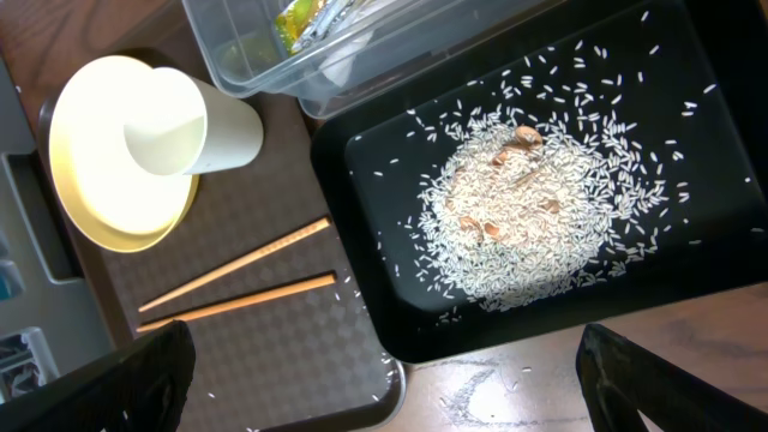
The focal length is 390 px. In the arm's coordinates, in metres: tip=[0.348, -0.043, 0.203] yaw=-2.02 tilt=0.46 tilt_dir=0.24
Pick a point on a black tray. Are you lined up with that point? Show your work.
Black tray: pixel (711, 37)
Going straight down, the gripper lands at: (465, 239)
Error right in the picture ≈ 0.144 m
Error up in the picture ≈ 0.130 m
Picture right, in the arm's axes = (cos(yaw), sin(yaw)) = (cos(-2.02), sin(-2.02)) = (-0.434, -0.901)
Picture up, in the arm's axes = (-sin(yaw), cos(yaw)) = (0.901, -0.434)
Move = error right × picture right + error up × picture up = 0.144 × (-0.434, -0.901) + 0.130 × (0.901, -0.434) = (0.055, -0.186) m
New position = tip + move = (0.348, -0.043) + (0.055, -0.186) = (0.403, -0.229) m
Length of the move = √(0.055² + (-0.186)²) = 0.194 m
Lined up (within 0.02 m)? 0.194 ≥ 0.02, so no
